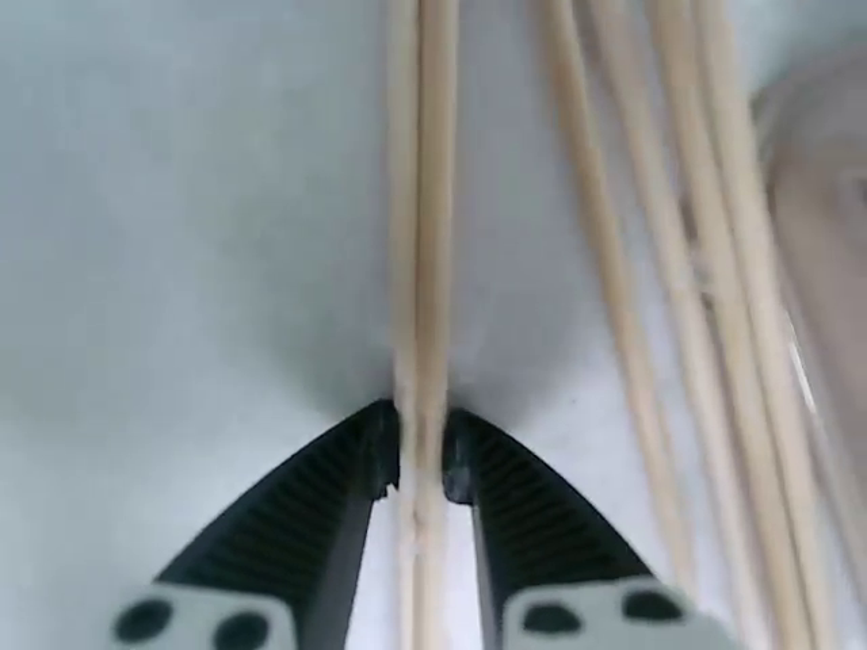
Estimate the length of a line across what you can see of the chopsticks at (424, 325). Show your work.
True size ≈ 1.2 cm
Endpoints: (393, 325), (449, 325)
Size in pixels = 449 - 393 = 56 px
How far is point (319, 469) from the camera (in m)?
0.108
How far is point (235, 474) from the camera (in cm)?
13.9
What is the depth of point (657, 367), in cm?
13.2
